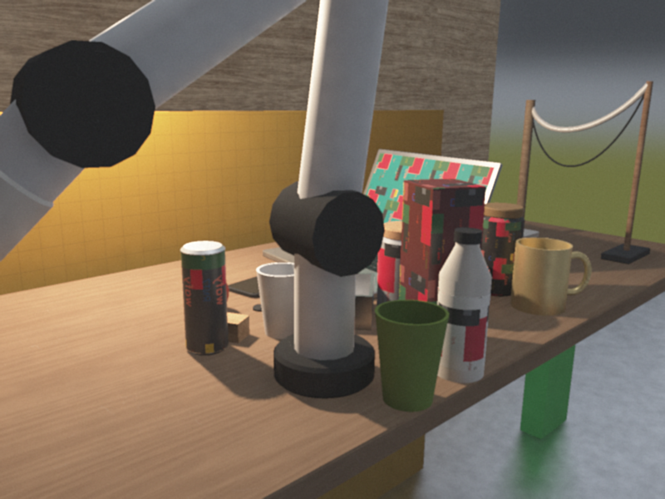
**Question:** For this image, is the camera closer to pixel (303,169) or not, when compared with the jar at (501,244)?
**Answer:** Yes.

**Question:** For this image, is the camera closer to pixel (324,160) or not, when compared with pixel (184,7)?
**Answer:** No.

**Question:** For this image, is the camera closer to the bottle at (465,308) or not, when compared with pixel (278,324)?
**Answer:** Yes.

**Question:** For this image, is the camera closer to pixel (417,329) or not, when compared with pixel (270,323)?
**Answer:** Yes.

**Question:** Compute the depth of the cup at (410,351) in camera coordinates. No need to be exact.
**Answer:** Around 58cm.

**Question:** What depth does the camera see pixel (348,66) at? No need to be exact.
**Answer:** Around 58cm.

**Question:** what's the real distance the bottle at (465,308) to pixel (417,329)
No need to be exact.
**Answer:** Around 10cm.

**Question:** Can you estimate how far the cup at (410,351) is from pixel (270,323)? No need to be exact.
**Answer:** Around 25cm.

